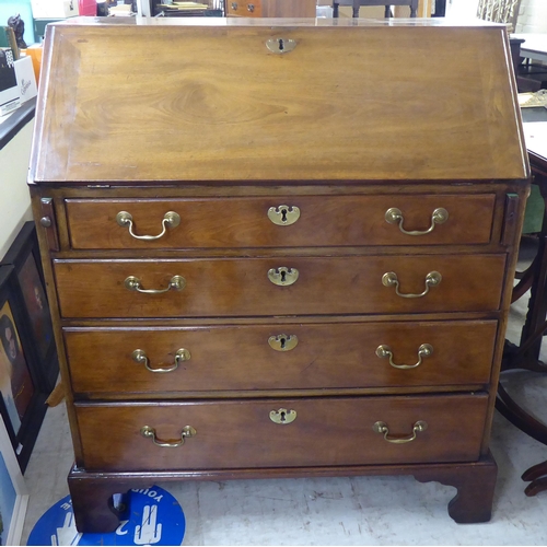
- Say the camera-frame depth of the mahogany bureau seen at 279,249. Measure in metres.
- approx. 1.71 meters
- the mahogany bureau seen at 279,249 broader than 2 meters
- no
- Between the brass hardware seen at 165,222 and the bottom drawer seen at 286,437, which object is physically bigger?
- the bottom drawer
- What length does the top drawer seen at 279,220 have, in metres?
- approx. 0.80 meters
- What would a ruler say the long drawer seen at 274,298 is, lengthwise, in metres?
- approx. 0.87 meters
